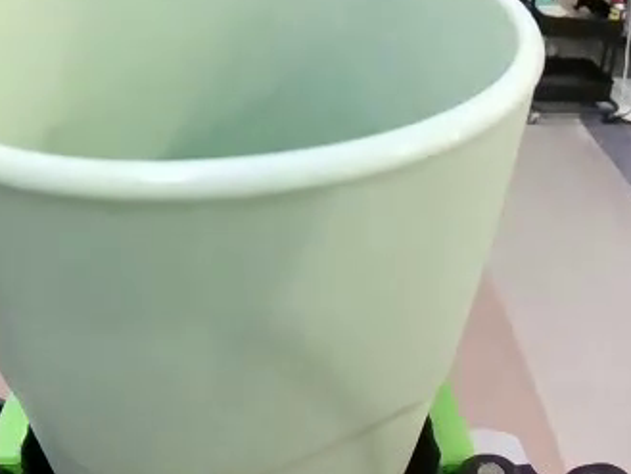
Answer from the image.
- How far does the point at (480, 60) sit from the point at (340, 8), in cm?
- 3.1 cm
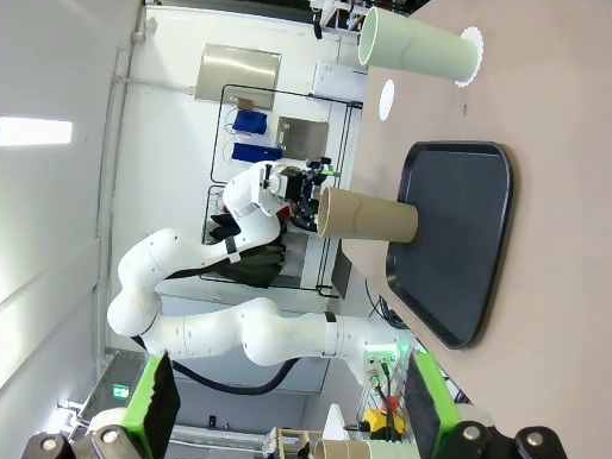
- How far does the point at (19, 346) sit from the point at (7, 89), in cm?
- 187.8 cm
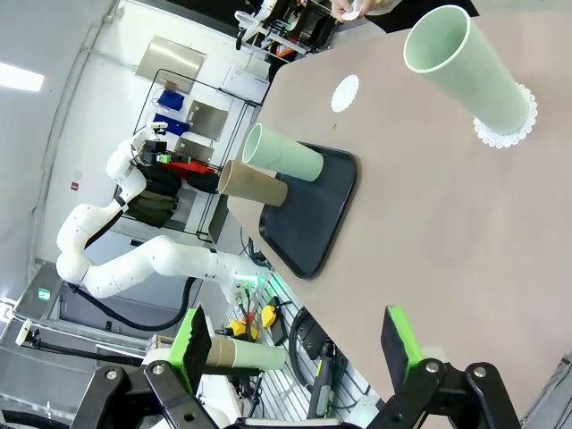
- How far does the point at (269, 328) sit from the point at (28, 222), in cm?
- 432.1 cm
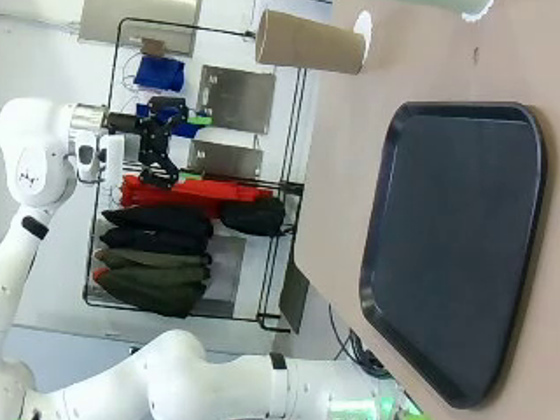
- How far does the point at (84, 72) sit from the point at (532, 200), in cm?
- 416.5 cm
